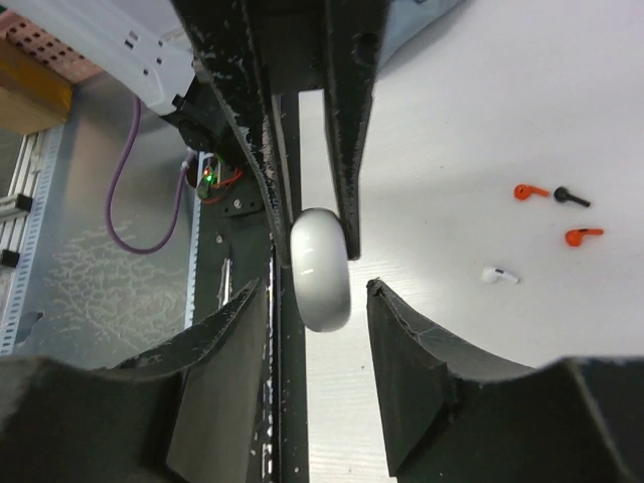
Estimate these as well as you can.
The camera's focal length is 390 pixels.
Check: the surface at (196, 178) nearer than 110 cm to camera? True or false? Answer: true
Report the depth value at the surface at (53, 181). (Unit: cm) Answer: approximately 72.4 cm
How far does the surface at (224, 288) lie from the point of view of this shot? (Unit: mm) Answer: approximately 498 mm
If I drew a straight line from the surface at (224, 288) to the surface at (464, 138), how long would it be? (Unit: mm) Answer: approximately 339 mm
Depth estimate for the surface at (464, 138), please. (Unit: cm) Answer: approximately 44.4 cm
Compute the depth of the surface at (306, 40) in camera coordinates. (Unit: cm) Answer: approximately 14.2 cm
